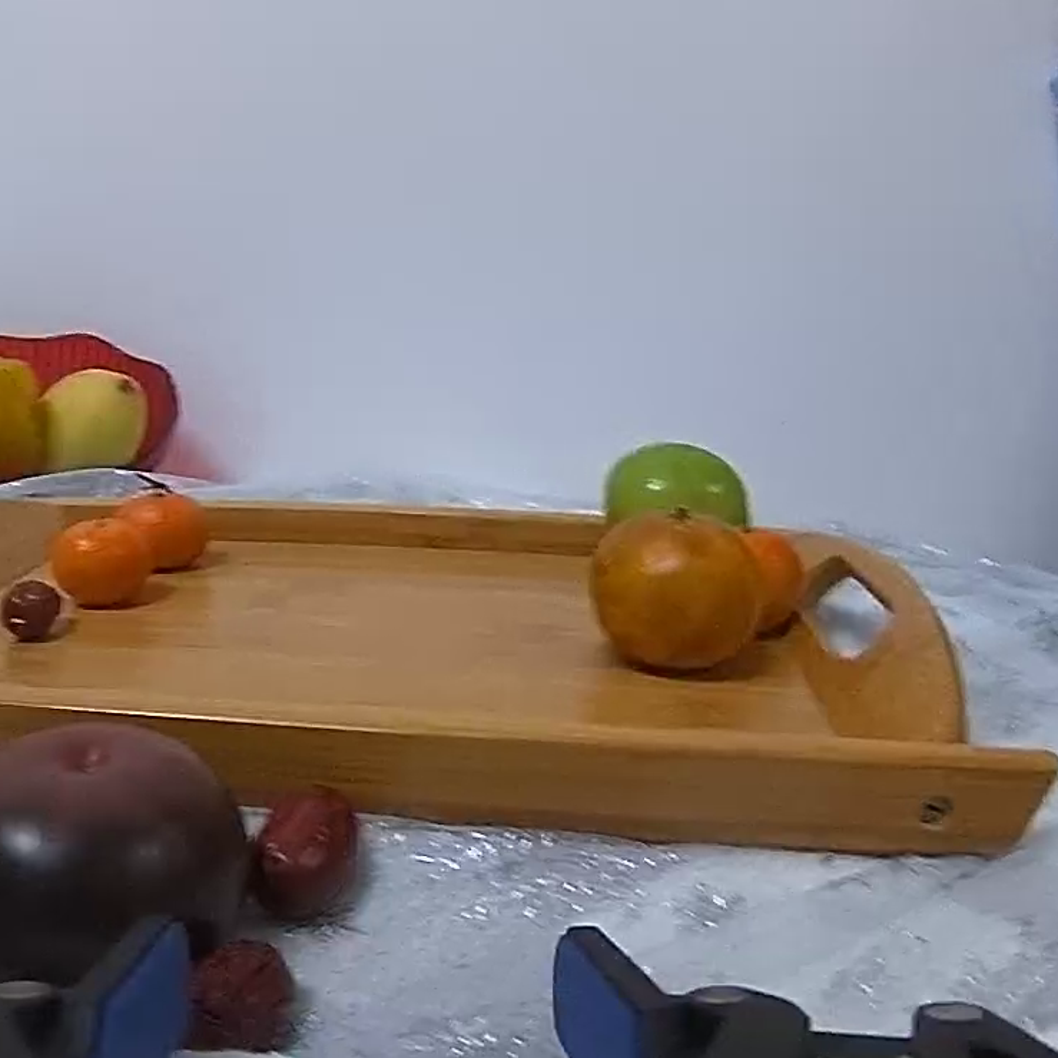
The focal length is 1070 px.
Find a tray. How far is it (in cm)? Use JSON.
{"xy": [424, 665], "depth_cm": 32.6}
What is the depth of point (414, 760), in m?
0.23
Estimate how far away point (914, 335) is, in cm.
70.3
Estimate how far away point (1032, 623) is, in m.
0.42
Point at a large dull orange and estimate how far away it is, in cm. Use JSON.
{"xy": [670, 580], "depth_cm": 29.9}
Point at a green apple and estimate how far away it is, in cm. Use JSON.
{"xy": [670, 477], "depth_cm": 37.9}
